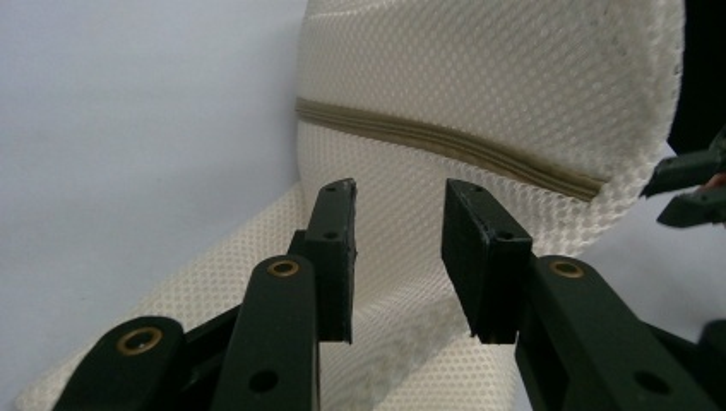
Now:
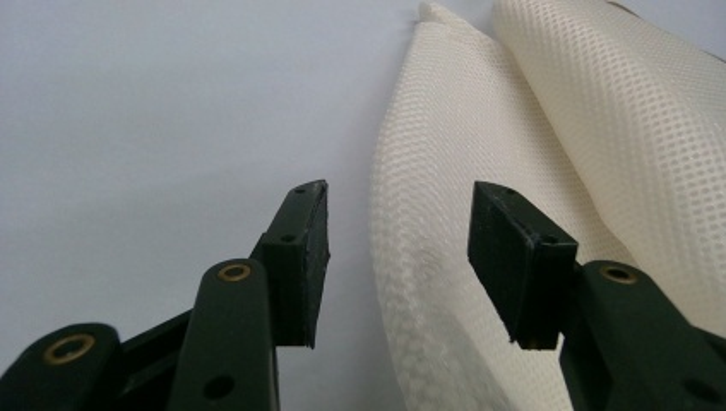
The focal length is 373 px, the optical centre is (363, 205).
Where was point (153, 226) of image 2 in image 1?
[101, 121]
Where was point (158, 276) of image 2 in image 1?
[102, 154]
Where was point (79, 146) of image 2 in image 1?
[45, 59]
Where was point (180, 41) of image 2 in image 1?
[133, 0]
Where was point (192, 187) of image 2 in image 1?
[134, 100]
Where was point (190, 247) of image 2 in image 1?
[129, 139]
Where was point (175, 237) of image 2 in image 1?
[118, 130]
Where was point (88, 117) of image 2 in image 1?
[53, 40]
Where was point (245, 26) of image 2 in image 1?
out of view
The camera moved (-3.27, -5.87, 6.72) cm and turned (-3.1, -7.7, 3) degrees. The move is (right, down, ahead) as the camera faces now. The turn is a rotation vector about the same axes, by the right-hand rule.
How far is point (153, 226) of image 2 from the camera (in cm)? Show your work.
Same point in image 1: (101, 121)
Lens distortion: small
Corrected for the turn = (101, 121) rotated by (3.1, 7.7, -3) degrees = (163, 119)
Parallax in y = 119 − 226 = -107 px
Pixels from centre = 119 − 205 = -86 px
Depth = (focal length × move down − pixels from centre × move ahead) ÷ parallax = (373 × (-5.87) − (-86) × 6.72) ÷ (-107) = (-2189.51 − (-577.92)) ÷ (-107) = -1611.59 ÷ (-107) = 15.1 cm
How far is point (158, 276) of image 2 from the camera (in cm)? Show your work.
Same point in image 1: (102, 154)
Lens distortion: small
Corrected for the turn = (102, 154) rotated by (3.1, 7.7, -3) degrees = (166, 150)
Parallax in y = 150 − 276 = -126 px
Pixels from centre = 150 − 205 = -55 px
Depth = (focal length × move down − pixels from centre × move ahead) ÷ parallax = (373 × (-5.87) − (-55) × 6.72) ÷ (-126) = (-2189.51 − (-369.6)) ÷ (-126) = -1819.91 ÷ (-126) = 14.4 cm
